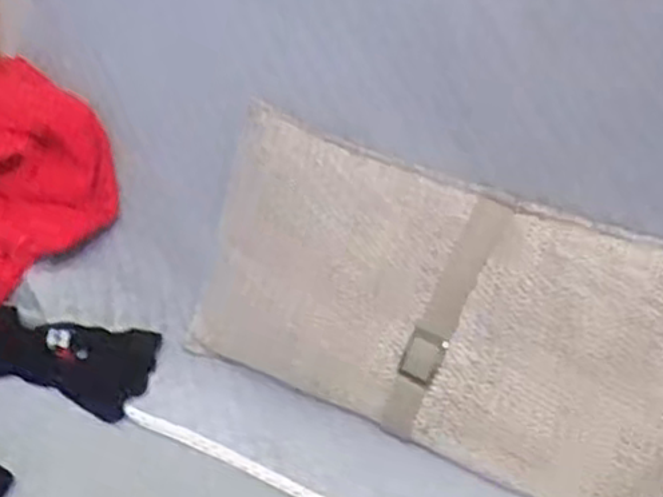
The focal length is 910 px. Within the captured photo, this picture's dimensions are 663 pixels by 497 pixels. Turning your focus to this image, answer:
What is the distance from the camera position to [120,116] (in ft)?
3.96

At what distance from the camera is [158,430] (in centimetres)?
100.6

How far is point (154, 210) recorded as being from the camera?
1198 millimetres

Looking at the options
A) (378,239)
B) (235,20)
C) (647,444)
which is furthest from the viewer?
(235,20)

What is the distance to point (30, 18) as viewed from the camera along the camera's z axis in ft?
4.50

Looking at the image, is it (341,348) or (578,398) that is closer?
(578,398)

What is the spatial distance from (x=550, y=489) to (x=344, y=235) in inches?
13.30

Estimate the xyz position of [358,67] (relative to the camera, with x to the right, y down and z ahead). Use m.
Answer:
(0.031, -0.213, 1.104)

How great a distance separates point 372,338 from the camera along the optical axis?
3.196 ft

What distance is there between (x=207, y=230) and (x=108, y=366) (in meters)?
0.22

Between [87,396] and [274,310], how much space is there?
0.25 m

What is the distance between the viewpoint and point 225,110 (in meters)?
1.16

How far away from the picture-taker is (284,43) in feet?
3.65

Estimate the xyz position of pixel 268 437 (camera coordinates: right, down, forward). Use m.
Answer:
(-0.070, 0.207, 0.982)

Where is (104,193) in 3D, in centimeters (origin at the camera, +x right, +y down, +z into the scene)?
(-30.0, -7.3, 119.3)

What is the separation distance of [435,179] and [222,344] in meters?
0.32

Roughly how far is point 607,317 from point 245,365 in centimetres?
41.9

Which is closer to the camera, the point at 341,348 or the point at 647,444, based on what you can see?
the point at 647,444

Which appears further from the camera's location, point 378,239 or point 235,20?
point 235,20

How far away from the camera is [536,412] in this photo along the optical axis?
35.85 inches

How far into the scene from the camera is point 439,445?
3.107ft

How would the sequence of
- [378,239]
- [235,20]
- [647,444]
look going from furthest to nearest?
[235,20] → [378,239] → [647,444]

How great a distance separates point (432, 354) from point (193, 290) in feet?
1.20
